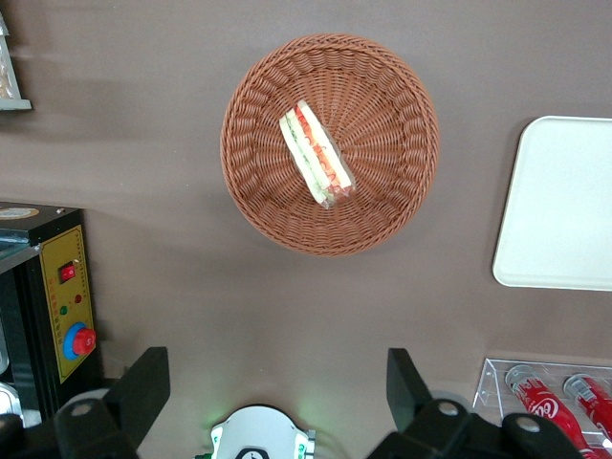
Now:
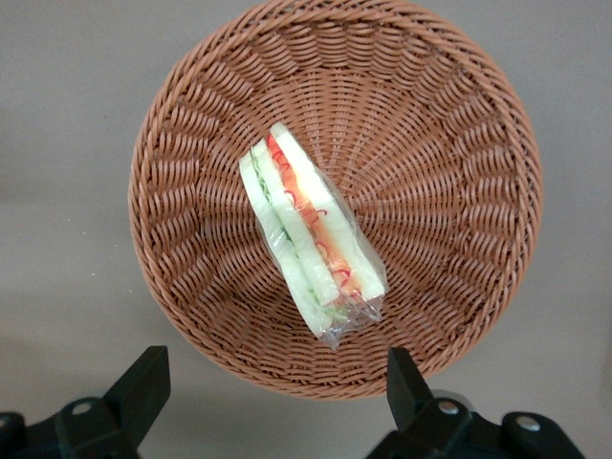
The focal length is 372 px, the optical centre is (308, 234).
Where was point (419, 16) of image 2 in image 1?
[377, 48]
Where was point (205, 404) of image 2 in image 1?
[249, 267]
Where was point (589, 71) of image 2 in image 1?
[477, 76]
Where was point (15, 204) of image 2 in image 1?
[145, 141]
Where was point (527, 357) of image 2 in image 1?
[439, 243]
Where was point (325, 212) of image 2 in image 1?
[325, 147]
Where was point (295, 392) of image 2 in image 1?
[305, 251]
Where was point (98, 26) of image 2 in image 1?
[200, 38]
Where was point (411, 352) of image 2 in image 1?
[369, 231]
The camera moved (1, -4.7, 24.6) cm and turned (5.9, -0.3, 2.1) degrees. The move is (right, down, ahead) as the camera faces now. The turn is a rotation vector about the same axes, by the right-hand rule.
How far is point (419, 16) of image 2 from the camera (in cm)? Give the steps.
Same point in image 1: (377, 48)
Lens distortion: small
Corrected for the turn = (377, 48) rotated by (-5.9, 0.3, -2.1) degrees = (370, 91)
Shift in y = 91 - 16 = 75 px
Pixels from centre = 91 - 234 = -143 px
Depth = (focal length * move down - pixels from centre * move ahead) / shift = (372 * (-4.7) - (-143) * 24.6) / 75 = (-1748.4 - (-3517.8)) / 75 = 1769.4 / 75 = 23.6 cm
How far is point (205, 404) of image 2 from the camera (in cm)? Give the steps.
Same point in image 1: (249, 267)
Lens distortion: small
Corrected for the turn = (249, 267) rotated by (-5.9, 0.3, -2.1) degrees = (252, 308)
Shift in y = 308 - 404 = -96 px
Pixels from centre = 308 - 234 = 74 px
Depth = (focal length * move down - pixels from centre * move ahead) / shift = (372 * (-4.7) - 74 * 24.6) / (-96) = (-1748.4 - 1820.4) / (-96) = -3568.8 / (-96) = 37.2 cm
